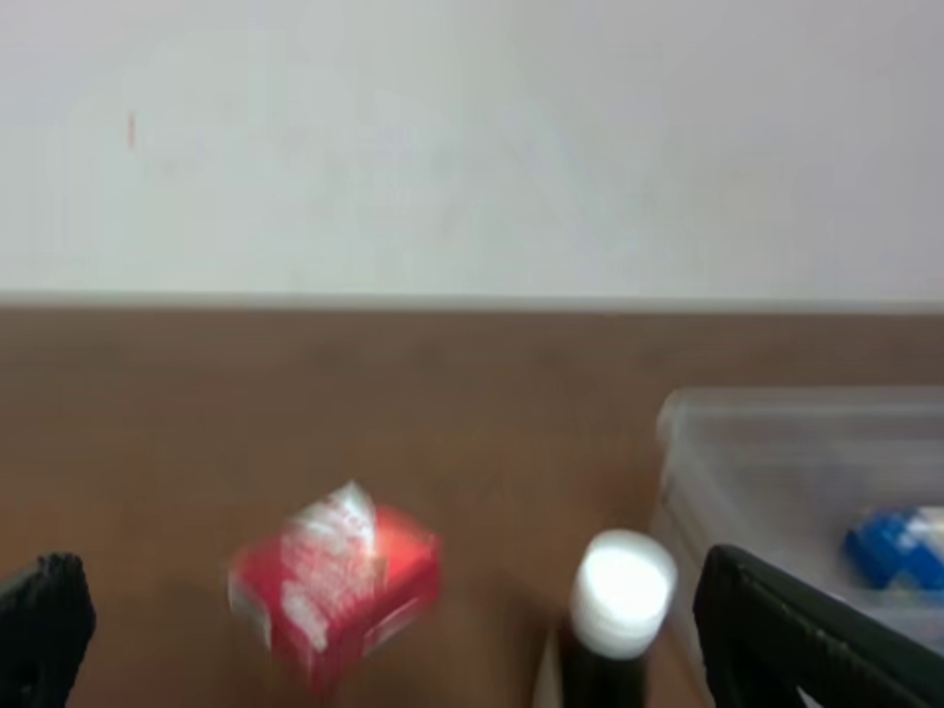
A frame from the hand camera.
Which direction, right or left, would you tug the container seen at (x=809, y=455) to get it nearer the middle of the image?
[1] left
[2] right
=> 1
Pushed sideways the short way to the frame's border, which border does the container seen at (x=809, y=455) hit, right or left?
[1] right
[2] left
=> 1
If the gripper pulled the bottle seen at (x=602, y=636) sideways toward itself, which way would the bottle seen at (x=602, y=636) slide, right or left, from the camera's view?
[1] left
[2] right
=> 1
